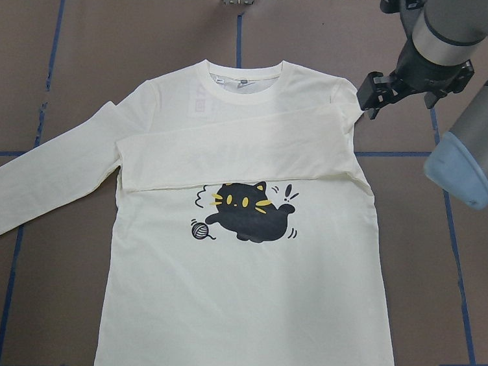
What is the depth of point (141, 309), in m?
0.792
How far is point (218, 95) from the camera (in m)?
0.938
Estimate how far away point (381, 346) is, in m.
0.767
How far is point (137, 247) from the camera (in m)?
0.827
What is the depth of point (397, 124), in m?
0.930
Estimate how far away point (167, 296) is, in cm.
79.7
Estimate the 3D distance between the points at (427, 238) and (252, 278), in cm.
33.5
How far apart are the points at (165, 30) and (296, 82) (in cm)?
32.0
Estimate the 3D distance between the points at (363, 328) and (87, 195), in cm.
56.0
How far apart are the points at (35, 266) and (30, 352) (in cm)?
14.8
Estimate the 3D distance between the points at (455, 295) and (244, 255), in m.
0.379
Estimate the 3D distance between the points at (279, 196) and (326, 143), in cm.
14.6
